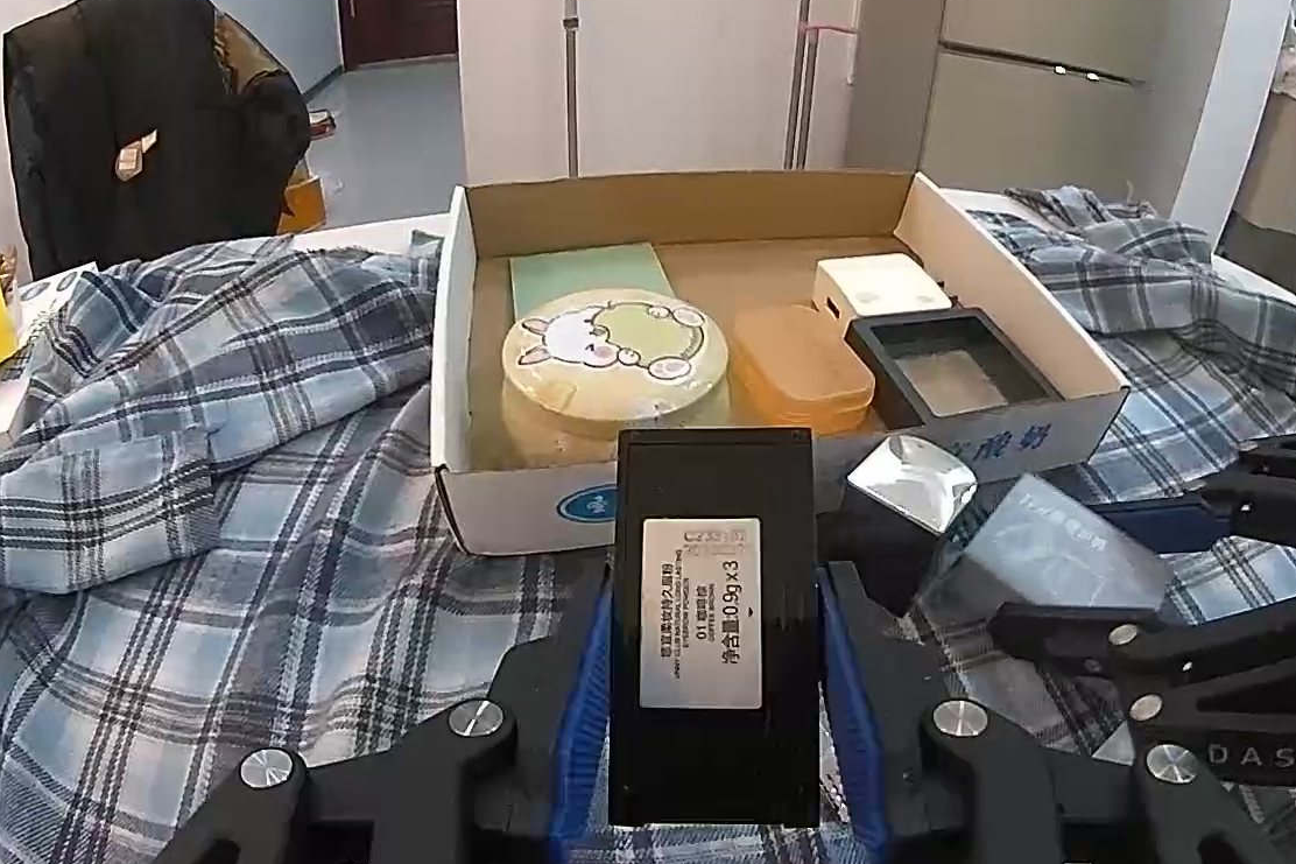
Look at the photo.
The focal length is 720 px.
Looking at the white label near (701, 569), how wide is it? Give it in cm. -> 1.8 cm.
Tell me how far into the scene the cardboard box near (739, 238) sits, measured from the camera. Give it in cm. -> 36.1 cm.
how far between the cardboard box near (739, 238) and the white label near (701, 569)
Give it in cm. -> 27.3 cm.
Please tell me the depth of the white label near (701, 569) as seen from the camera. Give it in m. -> 0.111 m.
